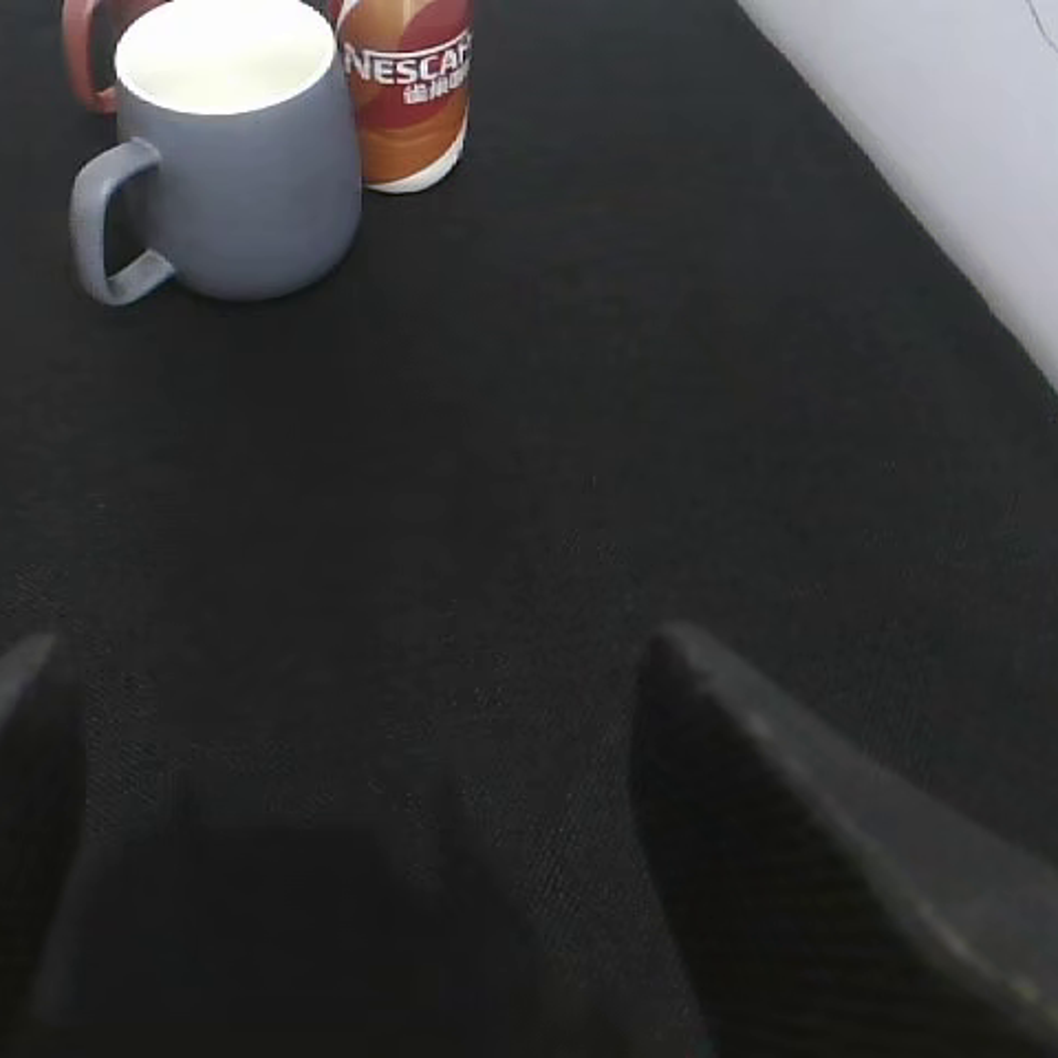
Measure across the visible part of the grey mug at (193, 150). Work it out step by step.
Actual size ≈ 8.1 cm
Endpoints: (101, 154), (357, 145)
Size in the image = √((357 − 101)² + (154 − 145)²) = 256 px
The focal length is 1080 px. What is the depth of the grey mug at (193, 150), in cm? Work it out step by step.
Distance from the camera = focal length × actual size / size in the image = 1080 × 8.1 / 256 = 34.2 cm
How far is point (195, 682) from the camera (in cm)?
28.1
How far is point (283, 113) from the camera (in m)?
0.316
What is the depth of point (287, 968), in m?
0.240
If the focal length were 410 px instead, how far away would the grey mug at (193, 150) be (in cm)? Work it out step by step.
Distance from the camera = focal length × actual size / size in the image = 410 × 8.1 / 256 = 13.0 cm
